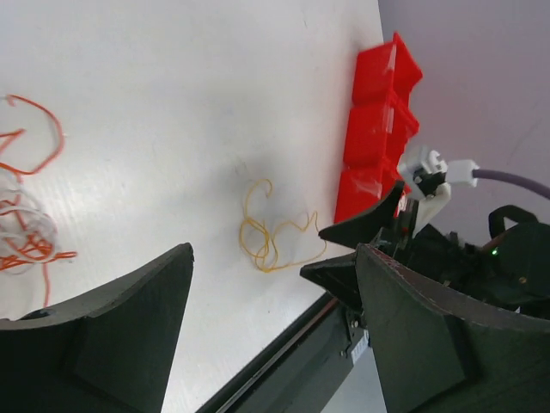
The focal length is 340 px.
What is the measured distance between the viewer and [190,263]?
0.475ft

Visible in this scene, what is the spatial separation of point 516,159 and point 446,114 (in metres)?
0.170

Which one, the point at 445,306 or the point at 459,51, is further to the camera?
the point at 459,51

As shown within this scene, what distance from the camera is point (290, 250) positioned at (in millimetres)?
481

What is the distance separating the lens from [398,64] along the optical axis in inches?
25.23

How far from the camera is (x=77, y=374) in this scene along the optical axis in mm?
65

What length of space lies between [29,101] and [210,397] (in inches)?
13.33

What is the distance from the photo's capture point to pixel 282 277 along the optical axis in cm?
46.8

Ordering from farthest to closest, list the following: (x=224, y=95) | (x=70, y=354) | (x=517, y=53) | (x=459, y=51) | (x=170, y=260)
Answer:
(x=459, y=51)
(x=517, y=53)
(x=224, y=95)
(x=170, y=260)
(x=70, y=354)

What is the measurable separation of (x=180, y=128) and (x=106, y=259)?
0.488 feet

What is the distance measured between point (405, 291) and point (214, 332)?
12.97 inches

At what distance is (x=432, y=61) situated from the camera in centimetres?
72.8

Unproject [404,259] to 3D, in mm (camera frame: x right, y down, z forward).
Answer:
(113, 42, 300)

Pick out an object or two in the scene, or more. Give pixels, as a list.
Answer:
- whitish cable (21, 219)

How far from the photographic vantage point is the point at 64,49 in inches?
10.69

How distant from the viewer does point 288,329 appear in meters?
0.480

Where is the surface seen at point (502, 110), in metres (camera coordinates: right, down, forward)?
(0.458, -0.207, 0.679)

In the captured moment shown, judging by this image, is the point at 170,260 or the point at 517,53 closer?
the point at 170,260
